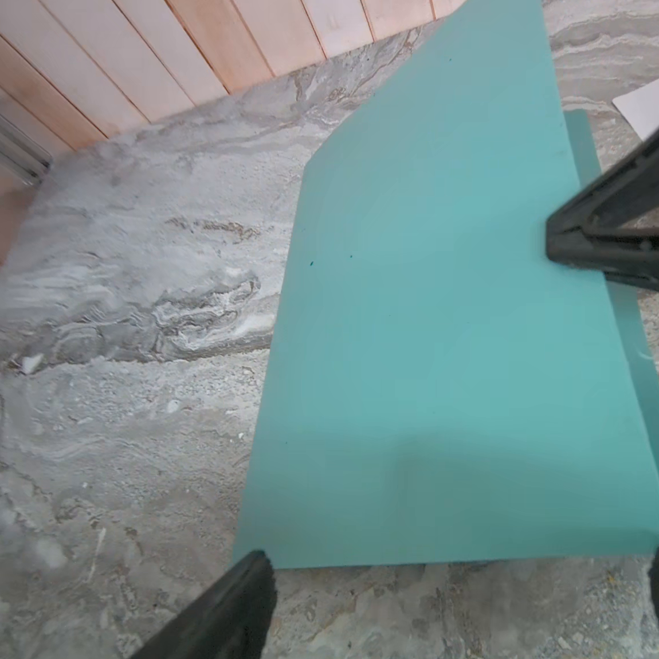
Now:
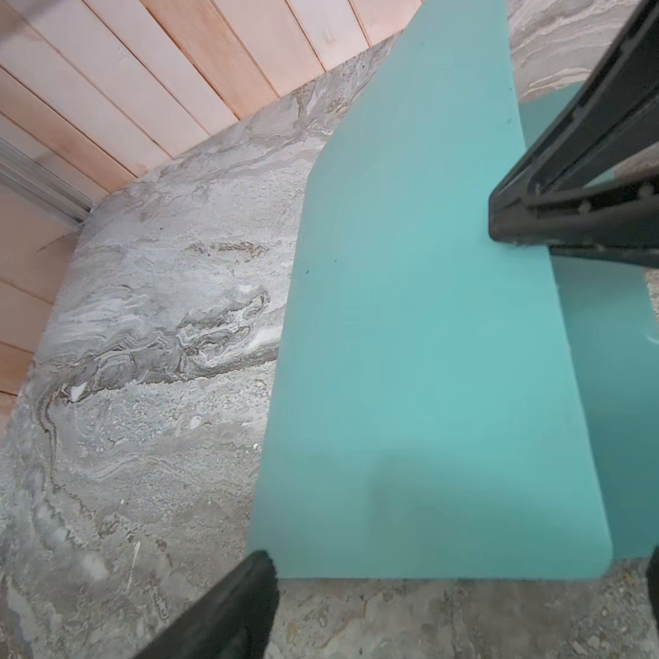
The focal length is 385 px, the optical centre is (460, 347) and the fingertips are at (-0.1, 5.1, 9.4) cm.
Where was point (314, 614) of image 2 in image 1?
[301, 608]
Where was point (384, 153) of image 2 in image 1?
[402, 156]
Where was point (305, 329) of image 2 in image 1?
[304, 315]
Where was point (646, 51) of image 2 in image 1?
out of view
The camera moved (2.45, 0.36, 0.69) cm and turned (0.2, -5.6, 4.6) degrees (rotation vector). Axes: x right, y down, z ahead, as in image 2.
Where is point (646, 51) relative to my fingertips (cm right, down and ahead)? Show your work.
In image 1: out of view, so can't triangulate
Estimated depth ~ 8.3 cm
Right of the camera ~ 4.0 cm
Down from the camera ~ -6.0 cm
Offset = (right, down, depth) - fingertips = (4.0, -6.0, 8.3) - (-0.1, 5.1, 9.4) = (4.1, -11.1, -1.1) cm
Between the fingers? no
